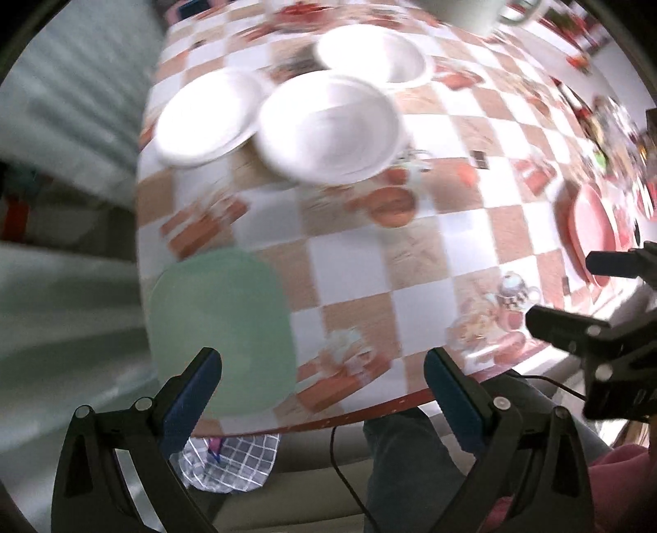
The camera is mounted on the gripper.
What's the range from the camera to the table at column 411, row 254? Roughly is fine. 23 cm from the camera.
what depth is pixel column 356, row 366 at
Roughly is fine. Roughly 23 cm from the viewpoint.
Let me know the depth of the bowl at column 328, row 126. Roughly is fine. Its depth is about 24 cm.
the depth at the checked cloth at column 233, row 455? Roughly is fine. Its depth is about 52 cm.
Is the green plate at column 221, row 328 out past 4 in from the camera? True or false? true
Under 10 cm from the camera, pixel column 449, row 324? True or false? false
